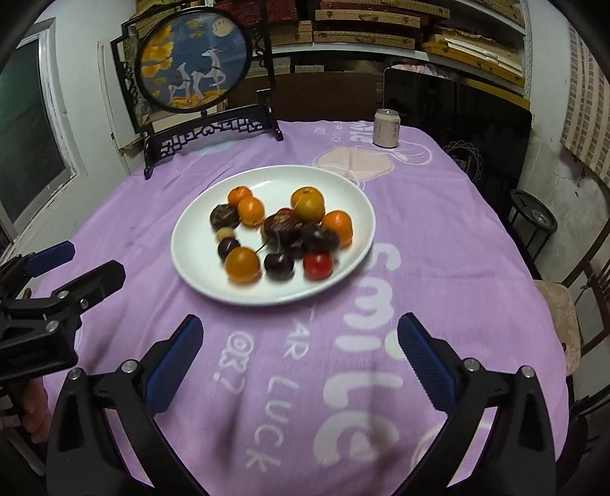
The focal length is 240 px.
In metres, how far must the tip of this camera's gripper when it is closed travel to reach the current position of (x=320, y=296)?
0.109

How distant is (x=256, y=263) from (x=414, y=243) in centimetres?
19.2

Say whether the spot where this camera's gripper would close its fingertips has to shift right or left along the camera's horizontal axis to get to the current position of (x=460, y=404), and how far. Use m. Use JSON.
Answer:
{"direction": "right", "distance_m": 0.046}

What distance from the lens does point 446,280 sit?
229mm

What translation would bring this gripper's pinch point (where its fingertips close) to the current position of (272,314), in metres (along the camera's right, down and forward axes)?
(-0.030, 0.028, 0.095)

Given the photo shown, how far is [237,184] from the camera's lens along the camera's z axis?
35.7 cm

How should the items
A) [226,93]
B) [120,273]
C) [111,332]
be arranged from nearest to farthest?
[120,273] < [111,332] < [226,93]

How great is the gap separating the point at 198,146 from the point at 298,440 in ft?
2.255

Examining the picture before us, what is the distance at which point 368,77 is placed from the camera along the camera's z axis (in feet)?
3.029

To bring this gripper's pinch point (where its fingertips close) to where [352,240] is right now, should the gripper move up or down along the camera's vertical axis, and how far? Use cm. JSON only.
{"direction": "up", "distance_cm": 4.6}

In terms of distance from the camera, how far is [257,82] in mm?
1023

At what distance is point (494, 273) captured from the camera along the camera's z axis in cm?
22.2

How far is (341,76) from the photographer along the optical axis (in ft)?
3.107

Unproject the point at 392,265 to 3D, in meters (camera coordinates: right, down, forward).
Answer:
(0.102, 0.018, 0.253)

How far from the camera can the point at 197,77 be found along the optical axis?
0.431 m

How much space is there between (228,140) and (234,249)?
1.640 feet

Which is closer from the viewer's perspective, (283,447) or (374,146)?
(283,447)

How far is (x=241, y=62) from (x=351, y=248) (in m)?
0.551

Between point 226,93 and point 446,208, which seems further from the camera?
point 226,93

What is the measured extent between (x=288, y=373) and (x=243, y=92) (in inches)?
53.05

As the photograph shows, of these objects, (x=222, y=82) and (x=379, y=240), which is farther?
(x=222, y=82)

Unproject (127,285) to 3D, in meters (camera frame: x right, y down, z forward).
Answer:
(-0.233, 0.049, 0.249)

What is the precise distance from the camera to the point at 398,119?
455 mm

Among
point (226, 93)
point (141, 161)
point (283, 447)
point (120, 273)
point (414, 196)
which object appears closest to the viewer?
point (120, 273)

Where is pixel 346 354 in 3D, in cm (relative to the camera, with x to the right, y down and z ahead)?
(3.9, 9.3, 19.0)

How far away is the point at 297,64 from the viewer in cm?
98.7

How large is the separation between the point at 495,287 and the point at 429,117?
1.092 metres
